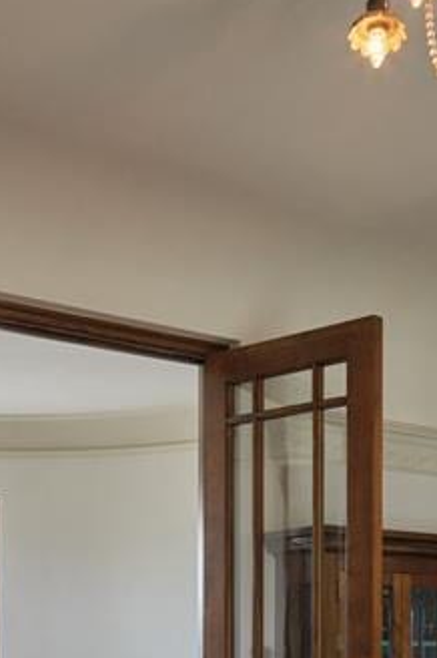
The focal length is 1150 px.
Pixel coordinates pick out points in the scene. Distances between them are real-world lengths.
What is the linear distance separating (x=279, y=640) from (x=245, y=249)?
61.4 inches

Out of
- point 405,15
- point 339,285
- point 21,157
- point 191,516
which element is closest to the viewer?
point 405,15

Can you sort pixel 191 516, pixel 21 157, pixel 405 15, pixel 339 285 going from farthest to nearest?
pixel 191 516 → pixel 339 285 → pixel 21 157 → pixel 405 15

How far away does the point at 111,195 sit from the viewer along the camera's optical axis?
433cm

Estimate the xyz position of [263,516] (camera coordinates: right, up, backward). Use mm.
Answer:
(169, -710, -4310)

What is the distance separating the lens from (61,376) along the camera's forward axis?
7572mm

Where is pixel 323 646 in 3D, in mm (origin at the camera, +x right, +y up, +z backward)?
(376, -1145, -4037)

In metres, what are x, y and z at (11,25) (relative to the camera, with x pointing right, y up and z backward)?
(-0.57, 0.84, -3.40)

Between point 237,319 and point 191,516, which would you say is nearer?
point 237,319

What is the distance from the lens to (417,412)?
5.29 meters

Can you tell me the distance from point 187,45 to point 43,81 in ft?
1.70

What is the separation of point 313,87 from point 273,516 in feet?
5.17

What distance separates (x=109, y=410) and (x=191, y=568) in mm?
1346

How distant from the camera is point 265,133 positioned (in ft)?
13.3

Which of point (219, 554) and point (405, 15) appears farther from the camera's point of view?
point (219, 554)

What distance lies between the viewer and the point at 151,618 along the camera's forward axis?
8.36 metres

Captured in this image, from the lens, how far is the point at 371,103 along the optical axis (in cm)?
381

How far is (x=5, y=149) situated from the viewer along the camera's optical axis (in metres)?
4.07

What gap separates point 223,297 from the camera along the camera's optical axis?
4601mm

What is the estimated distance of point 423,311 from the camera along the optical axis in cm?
536

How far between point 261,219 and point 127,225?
2.02 ft

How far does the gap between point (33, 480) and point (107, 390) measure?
123cm
